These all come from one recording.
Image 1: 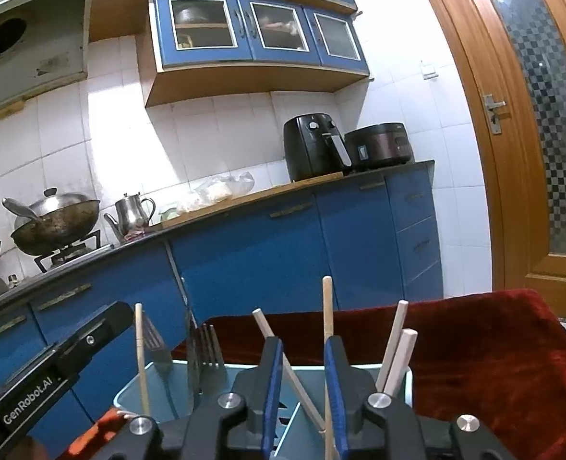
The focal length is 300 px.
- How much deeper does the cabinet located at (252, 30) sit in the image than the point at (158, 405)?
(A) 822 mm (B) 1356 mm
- A
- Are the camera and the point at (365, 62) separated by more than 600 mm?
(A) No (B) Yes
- B
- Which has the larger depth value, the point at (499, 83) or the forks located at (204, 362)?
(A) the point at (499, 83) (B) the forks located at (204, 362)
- A
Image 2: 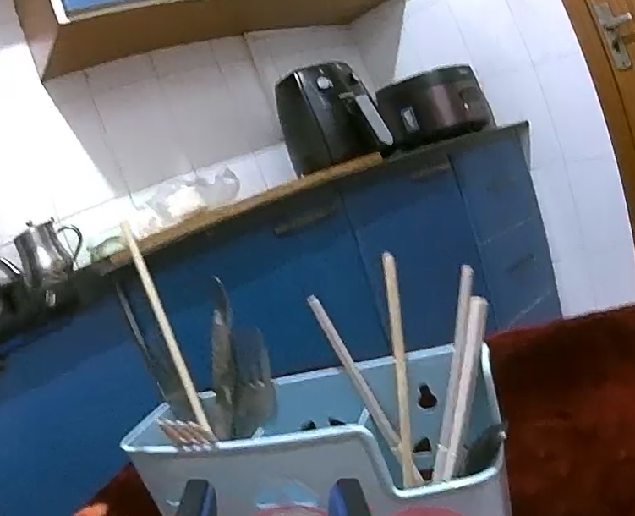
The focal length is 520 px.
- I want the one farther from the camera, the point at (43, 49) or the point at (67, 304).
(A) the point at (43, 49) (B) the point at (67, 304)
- A
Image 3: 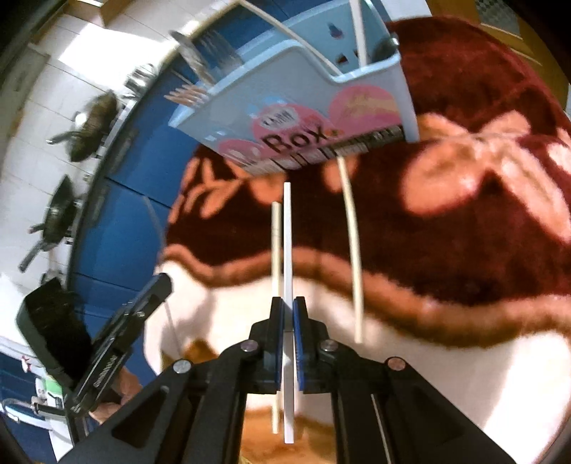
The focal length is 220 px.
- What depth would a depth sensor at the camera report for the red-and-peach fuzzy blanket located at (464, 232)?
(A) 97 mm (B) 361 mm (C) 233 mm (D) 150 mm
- A
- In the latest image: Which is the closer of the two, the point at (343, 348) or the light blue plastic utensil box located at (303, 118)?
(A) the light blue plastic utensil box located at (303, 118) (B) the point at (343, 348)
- B
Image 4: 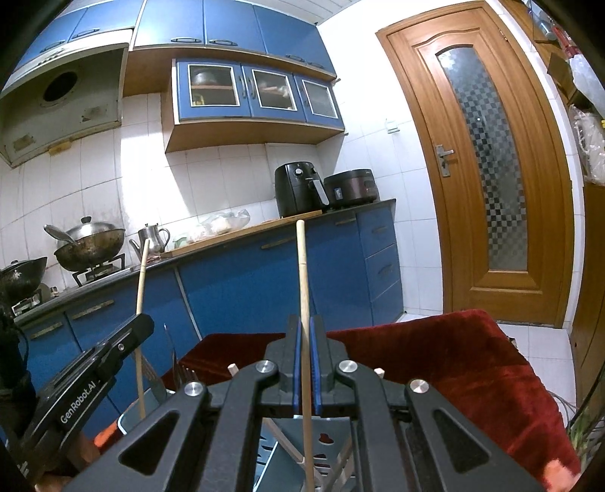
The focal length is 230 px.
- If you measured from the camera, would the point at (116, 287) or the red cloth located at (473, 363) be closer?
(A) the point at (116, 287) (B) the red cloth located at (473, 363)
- B
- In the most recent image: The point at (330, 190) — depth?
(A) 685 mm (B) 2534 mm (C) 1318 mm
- C
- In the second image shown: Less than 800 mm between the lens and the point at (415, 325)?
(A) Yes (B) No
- B
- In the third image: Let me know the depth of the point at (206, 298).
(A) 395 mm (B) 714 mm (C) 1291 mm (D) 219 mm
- D
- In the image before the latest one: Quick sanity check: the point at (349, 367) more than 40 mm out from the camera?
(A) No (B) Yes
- B
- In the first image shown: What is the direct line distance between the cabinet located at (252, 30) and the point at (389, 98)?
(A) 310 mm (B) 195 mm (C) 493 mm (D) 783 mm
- D
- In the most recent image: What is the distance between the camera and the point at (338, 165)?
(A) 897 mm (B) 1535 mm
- B
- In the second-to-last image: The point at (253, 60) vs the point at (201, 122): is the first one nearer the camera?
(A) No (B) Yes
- B
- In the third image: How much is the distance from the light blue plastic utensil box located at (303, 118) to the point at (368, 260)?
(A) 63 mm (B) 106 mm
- B
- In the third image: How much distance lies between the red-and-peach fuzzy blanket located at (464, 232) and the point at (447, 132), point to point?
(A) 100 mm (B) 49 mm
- A
